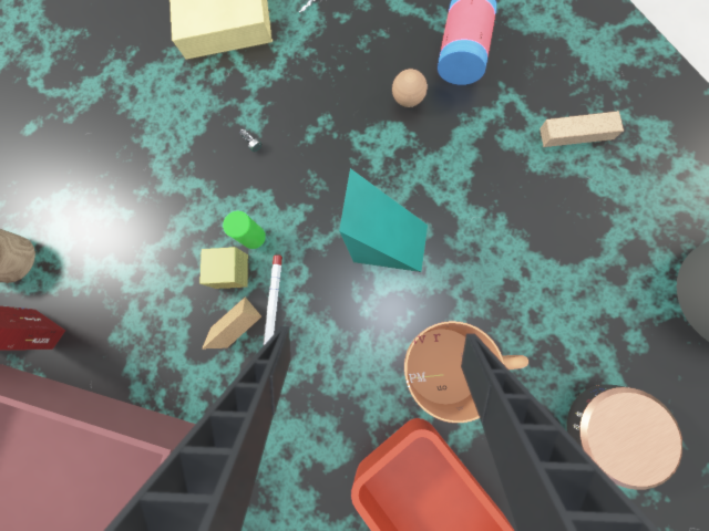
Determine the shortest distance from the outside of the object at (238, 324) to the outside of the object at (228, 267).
11 millimetres.
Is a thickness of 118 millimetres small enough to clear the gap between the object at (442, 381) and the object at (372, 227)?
No.
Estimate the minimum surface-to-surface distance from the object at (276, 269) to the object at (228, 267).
28 millimetres.
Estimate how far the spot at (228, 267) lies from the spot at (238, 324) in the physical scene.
61 millimetres.
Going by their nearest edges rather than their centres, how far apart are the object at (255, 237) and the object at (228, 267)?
7 millimetres.
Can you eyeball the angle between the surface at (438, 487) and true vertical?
90°.
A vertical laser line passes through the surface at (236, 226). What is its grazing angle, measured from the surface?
90°.
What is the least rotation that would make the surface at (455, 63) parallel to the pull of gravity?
0°.
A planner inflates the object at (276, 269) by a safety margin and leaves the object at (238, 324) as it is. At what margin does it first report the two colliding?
7 millimetres.
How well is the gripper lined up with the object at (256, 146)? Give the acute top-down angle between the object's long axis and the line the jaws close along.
45°.
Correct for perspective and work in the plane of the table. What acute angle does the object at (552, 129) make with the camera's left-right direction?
4°.
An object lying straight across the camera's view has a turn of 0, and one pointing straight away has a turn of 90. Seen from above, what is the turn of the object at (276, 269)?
86°.
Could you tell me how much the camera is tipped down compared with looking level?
77°.
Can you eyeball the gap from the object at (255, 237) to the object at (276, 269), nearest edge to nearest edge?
21 millimetres.
